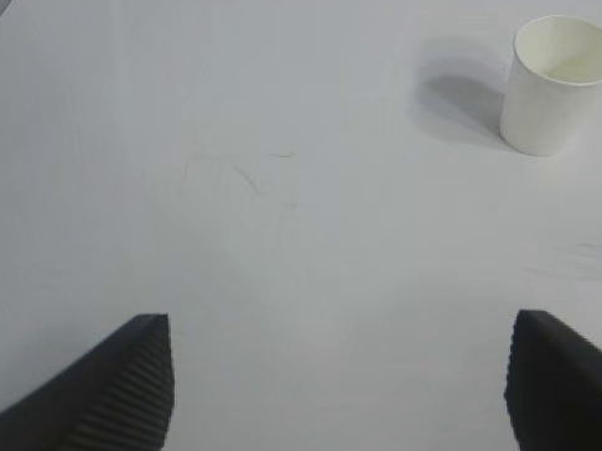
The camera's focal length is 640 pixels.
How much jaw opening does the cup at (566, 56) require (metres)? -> 0.062 m
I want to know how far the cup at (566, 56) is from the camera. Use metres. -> 0.465 m
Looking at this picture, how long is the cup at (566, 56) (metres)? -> 0.098 m
